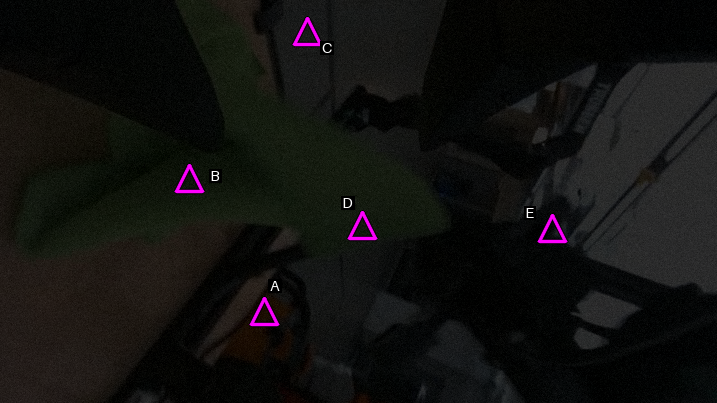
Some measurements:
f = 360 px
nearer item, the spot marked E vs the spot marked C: the spot marked E
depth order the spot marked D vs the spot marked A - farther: the spot marked A
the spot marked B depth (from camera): 28.6cm
